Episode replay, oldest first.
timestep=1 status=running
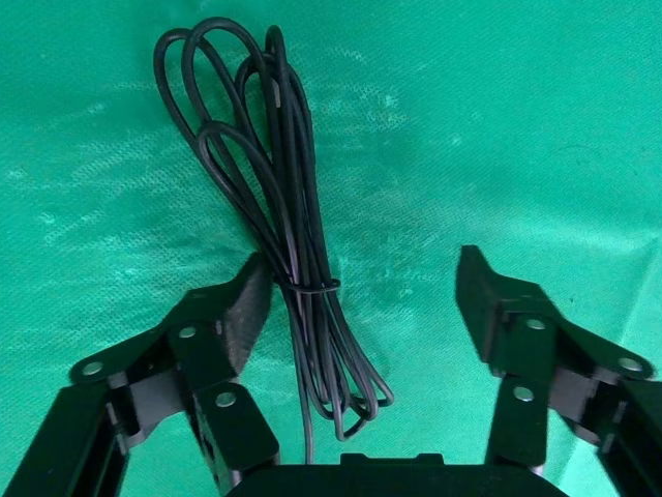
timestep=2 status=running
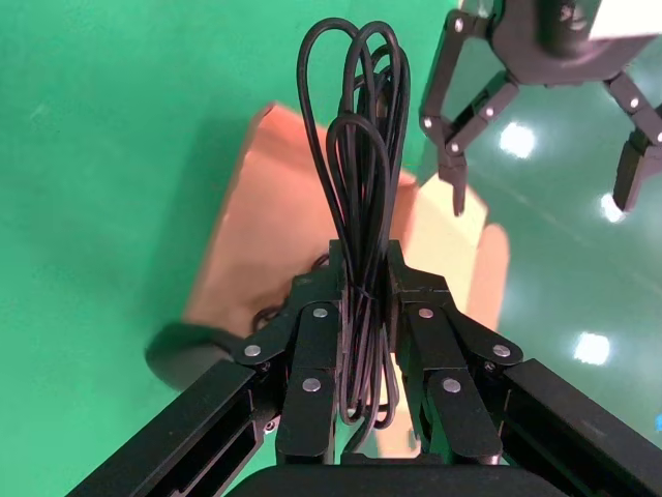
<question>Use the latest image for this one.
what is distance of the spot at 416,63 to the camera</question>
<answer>21.9 in.</answer>
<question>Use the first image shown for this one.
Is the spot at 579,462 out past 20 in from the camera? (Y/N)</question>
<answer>N</answer>
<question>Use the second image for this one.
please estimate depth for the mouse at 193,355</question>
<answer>Its depth is about 15.3 in.</answer>
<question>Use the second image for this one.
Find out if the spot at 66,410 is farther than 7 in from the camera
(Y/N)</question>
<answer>Y</answer>
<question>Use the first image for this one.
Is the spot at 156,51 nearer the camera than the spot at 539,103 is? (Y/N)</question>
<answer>Y</answer>
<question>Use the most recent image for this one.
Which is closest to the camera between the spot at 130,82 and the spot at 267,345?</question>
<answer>That's the spot at 267,345.</answer>
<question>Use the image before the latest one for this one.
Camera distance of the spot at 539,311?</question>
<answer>The camera is 4.7 in from the spot at 539,311.</answer>
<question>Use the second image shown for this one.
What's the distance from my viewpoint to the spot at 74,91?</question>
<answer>It's 14.4 in away.</answer>
